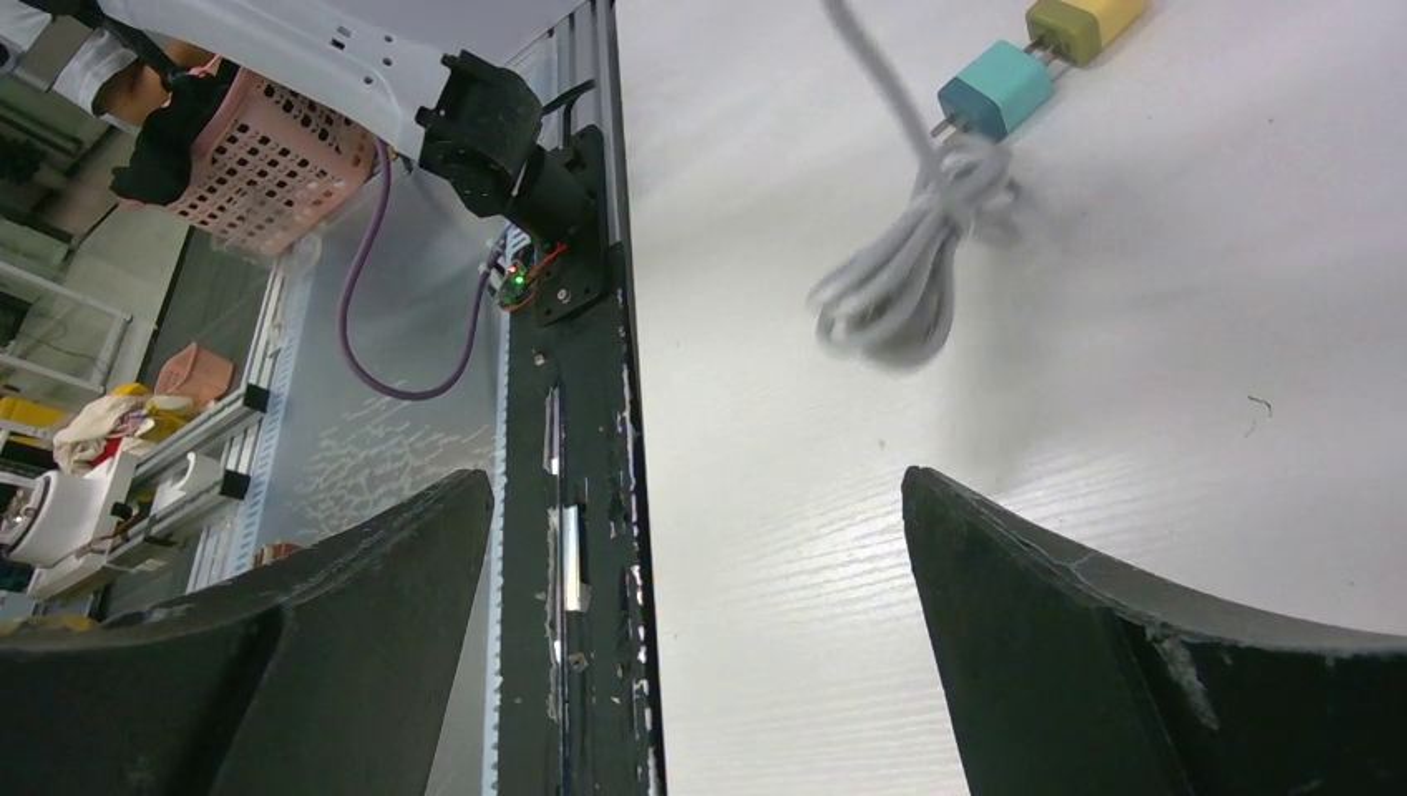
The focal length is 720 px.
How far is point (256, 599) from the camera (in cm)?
8.2
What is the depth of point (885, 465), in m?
0.368
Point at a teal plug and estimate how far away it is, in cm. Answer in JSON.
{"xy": [999, 90], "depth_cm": 38.6}
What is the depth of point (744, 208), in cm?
50.0
